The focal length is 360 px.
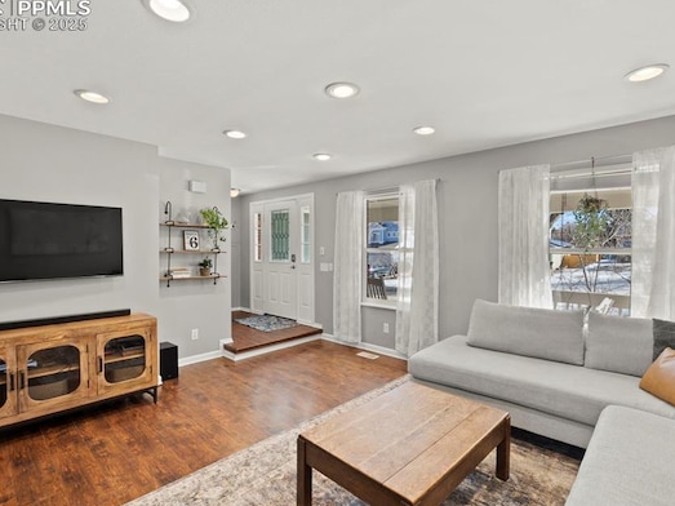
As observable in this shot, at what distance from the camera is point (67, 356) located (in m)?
2.73

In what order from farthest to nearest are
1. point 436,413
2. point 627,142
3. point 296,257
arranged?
point 296,257 > point 627,142 > point 436,413

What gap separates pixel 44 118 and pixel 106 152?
50 centimetres

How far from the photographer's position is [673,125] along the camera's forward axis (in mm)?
2685

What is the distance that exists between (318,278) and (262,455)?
331 centimetres

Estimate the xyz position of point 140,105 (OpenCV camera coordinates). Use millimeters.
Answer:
(-1391, -1042, 2568)

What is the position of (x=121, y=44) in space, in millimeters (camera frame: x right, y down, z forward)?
(-1061, -1027, 1802)

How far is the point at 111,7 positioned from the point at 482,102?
2.19 metres

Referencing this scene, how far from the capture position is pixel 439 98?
2442 mm

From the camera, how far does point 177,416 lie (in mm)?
2913

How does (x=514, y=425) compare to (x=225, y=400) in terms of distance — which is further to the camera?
(x=225, y=400)

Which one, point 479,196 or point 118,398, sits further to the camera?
point 479,196

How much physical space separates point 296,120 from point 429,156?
1757 millimetres

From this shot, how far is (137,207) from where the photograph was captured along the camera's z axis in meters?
3.49

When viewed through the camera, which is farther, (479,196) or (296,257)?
(296,257)

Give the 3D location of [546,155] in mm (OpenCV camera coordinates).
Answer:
(1930, -896, 3289)

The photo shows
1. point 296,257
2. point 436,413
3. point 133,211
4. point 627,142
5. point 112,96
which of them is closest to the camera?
point 436,413

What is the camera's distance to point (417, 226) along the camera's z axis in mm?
4179

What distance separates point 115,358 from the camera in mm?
2972

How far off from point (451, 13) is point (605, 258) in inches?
102

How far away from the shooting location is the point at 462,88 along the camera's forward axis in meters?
2.29

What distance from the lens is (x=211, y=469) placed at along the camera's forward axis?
2.18 meters

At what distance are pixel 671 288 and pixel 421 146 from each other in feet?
7.64
